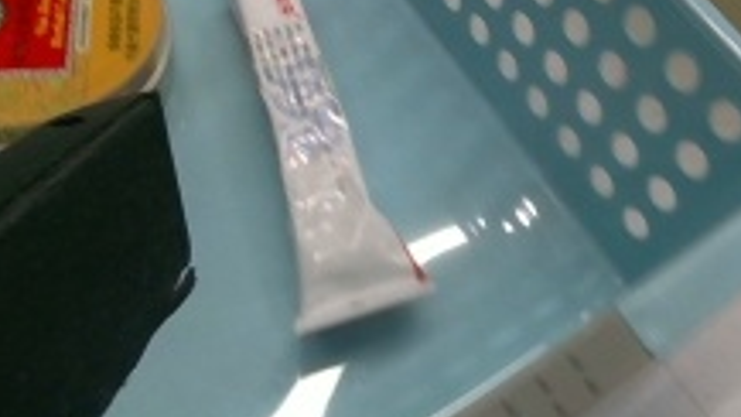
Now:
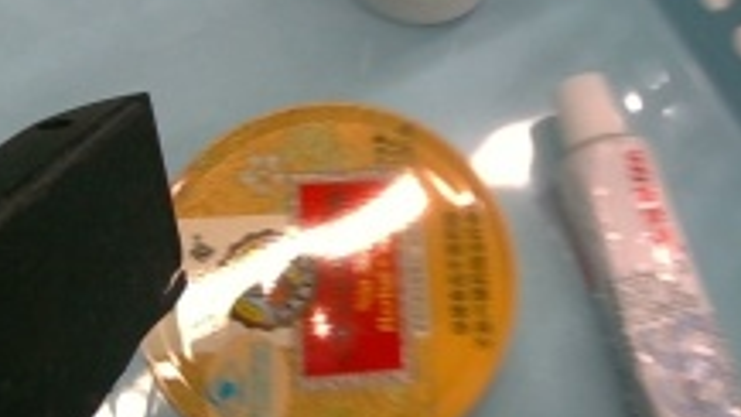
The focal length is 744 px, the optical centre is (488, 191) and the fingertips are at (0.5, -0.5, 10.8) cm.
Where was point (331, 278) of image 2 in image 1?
[17, 15]
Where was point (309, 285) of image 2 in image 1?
out of view
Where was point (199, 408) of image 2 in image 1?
out of view
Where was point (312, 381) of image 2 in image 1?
out of view
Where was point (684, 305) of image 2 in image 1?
[300, 51]
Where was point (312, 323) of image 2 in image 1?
out of view
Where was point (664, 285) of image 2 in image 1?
[285, 38]
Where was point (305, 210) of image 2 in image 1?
out of view
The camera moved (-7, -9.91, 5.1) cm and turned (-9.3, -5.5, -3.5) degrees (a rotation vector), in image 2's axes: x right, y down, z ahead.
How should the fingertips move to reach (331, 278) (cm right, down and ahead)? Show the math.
In image 1: (17, 15)
Lens distortion: small
Corrected for the turn = (17, 15) rotated by (9.3, 5.5, 3.5) degrees = (104, -132)
Disparity in y = -132 - 278 = -410 px
Pixels from centre = -132 - 191 = -323 px
Depth = (focal length * move down - pixels from centre * move ahead) / disparity = (744 * (-9.91) - (-323) * 5.1) / (-410) = (-7373.04 - (-1647.3)) / (-410) = -5725.74 / (-410) = 14.0 cm
Right of the camera = (x - centre x) * depth / focal length = (331 - 488) * 14.0 / 744 = -3.0 cm
Down from the camera = (y - centre y) * depth / focal length = (278 - 191) * 14.0 / 744 = 1.6 cm
Offset = (right, down, depth) - fingertips = (-3.0, 1.6, 14.0) - (0.5, -0.5, 10.8) = (-3.5, 2.1, 3.2) cm
If I closed now, would that point be between the fingertips? no
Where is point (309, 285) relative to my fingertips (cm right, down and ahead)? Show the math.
In image 1: out of view, so can't triangulate
Depth by eye: about 13.7 cm
Right of the camera = (x - centre x) * depth / focal length = (309 - 488) * 13.7 / 744 = -3.3 cm
Down from the camera = (y - centre y) * depth / focal length = (285 - 191) * 13.7 / 744 = 1.7 cm
Offset = (right, down, depth) - fingertips = (-3.3, 1.7, 13.7) - (0.5, -0.5, 10.8) = (-3.8, 2.2, 2.9) cm
If I closed now, would that point be between the fingertips? no
